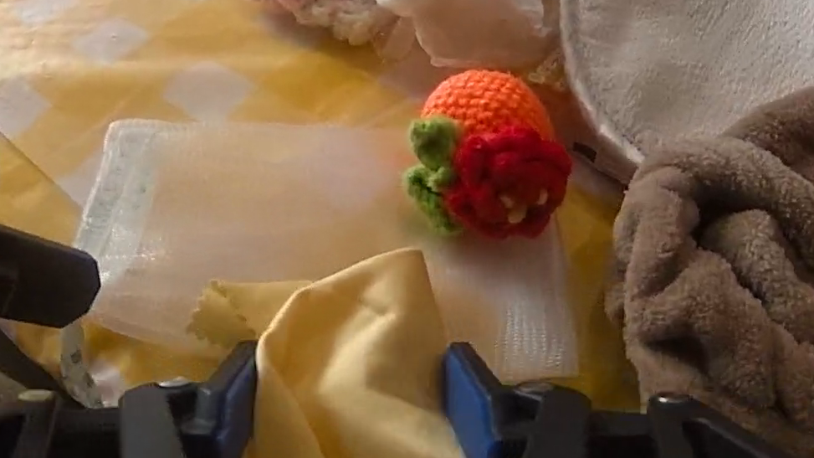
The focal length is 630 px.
Operator: How wide must the gripper open to fit around the red flower?
Robot: Maybe 3.3 cm.
Operator: Checking: how far is the red flower from my camera right now?
Robot: 16.4 cm or so.
Operator: As seen in the photo, which lies farther from the camera: the yellow cloth at (79, 5) or the brown fluffy towel?
Robot: I'd go with the yellow cloth.
